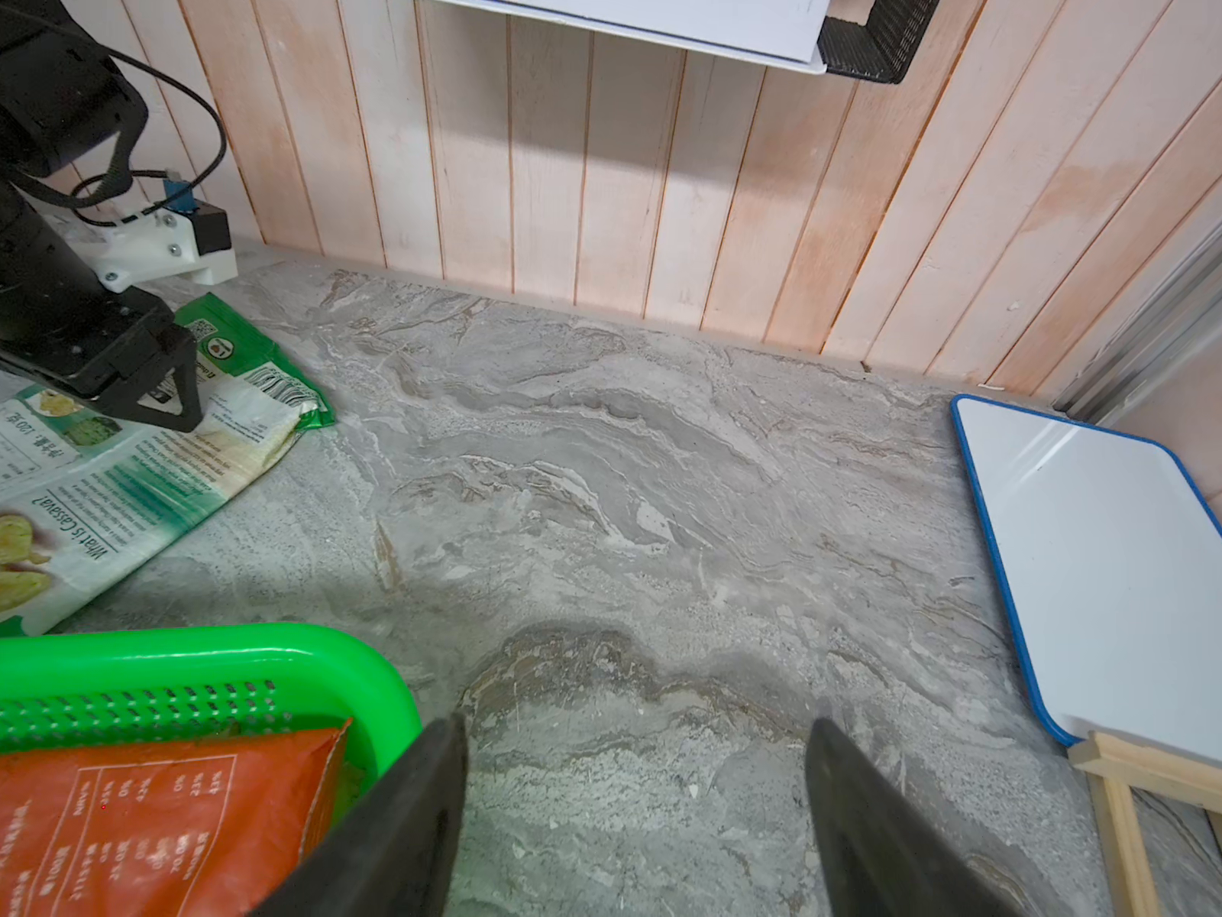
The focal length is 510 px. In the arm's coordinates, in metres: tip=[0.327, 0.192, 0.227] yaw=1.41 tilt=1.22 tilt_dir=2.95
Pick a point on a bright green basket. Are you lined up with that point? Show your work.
Bright green basket: pixel (249, 679)
Going straight down, the gripper lands at: (592, 882)
Error right in the picture: about -0.148 m
Error up in the picture: about 0.050 m
Picture right, in the arm's axes = (cos(yaw), sin(yaw)) = (cos(1.41), sin(1.41)) = (0.160, 0.987)
Picture up, in the arm's axes = (-sin(yaw), cos(yaw)) = (-0.987, 0.160)
Move = error right * picture right + error up * picture up = -0.148 * (0.160, 0.987) + 0.050 * (-0.987, 0.160) = (-0.073, -0.138) m
New position = tip + move = (0.327, 0.192) + (-0.073, -0.138) = (0.254, 0.054) m
Length of the move = sqrt((-0.073)^2 + (-0.138)^2) = 0.156 m
Lined up (within 0.02 m)? 0.156 >= 0.02, so no
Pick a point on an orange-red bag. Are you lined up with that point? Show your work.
Orange-red bag: pixel (163, 826)
Going straight down, the gripper lands at: (592, 882)
Error right in the picture: about -0.161 m
Error up in the picture: about 0.004 m
Picture right, in the arm's axes = (cos(yaw), sin(yaw)) = (cos(1.41), sin(1.41)) = (0.160, 0.987)
Picture up, in the arm's axes = (-sin(yaw), cos(yaw)) = (-0.987, 0.160)
Move = error right * picture right + error up * picture up = -0.161 * (0.160, 0.987) + 0.004 * (-0.987, 0.160) = (-0.030, -0.158) m
New position = tip + move = (0.327, 0.192) + (-0.030, -0.158) = (0.297, 0.034) m
Length of the move = sqrt((-0.030)^2 + (-0.158)^2) = 0.161 m
Lined up (within 0.02 m)? 0.161 >= 0.02, so no
